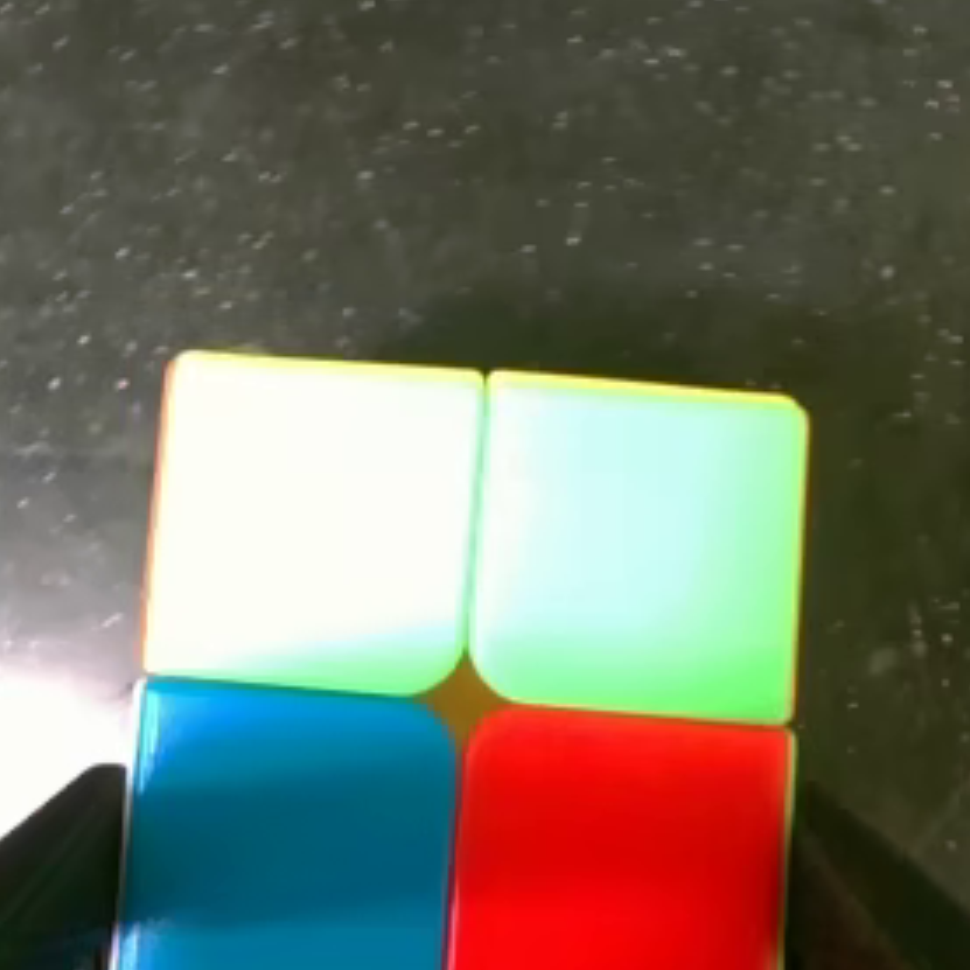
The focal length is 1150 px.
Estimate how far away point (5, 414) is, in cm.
14.1
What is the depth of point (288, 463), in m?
0.091
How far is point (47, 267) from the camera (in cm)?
14.3
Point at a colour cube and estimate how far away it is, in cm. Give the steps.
Location: (513, 898)
Endpoints: (149, 679), (784, 733)
Span in pixels = √((784 - 149)² + (733 - 679)²) = 637 px
Real span ≈ 5.0 cm
Distance = focal length × real span / span in pixels = 1150 × 5.0 / 637 = 9.0 cm
